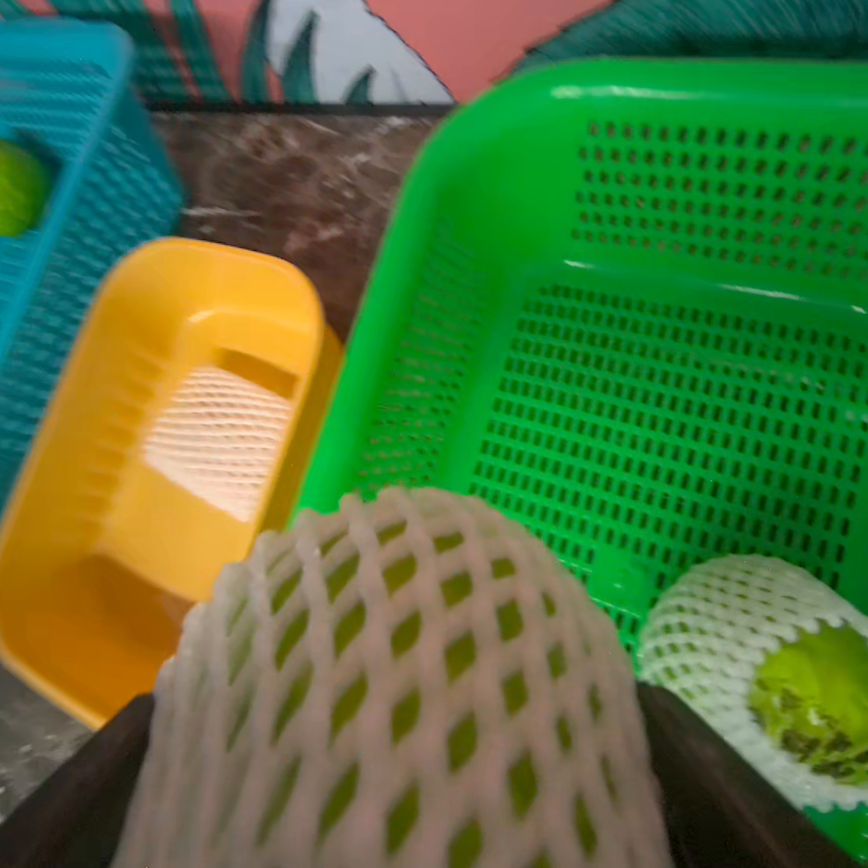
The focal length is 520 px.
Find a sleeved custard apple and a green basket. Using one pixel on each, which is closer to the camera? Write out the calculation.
Sleeved custard apple: pixel (379, 587), depth: about 7.1 cm
Green basket: pixel (785, 86), depth: about 19.3 cm
Comparison: 7.1 < 19.3
Closer: sleeved custard apple
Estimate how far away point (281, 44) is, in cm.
38.1
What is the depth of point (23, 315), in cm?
28.7
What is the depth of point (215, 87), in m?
0.44
